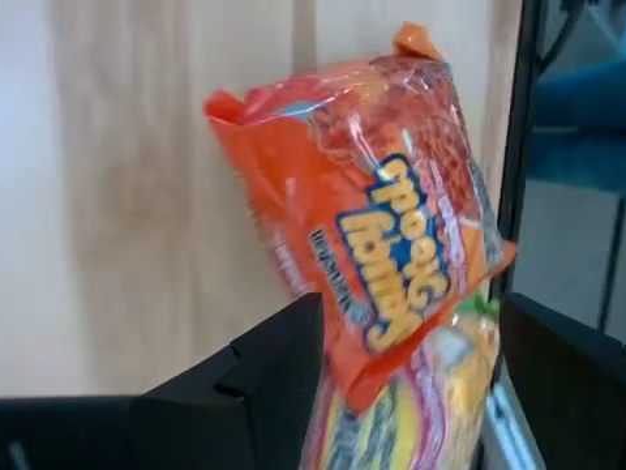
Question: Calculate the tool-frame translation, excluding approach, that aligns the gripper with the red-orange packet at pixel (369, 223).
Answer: 1.2 cm to the left and 0.1 cm up.

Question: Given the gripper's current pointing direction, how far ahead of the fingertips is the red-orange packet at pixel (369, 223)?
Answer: Approximately 7.1 cm.

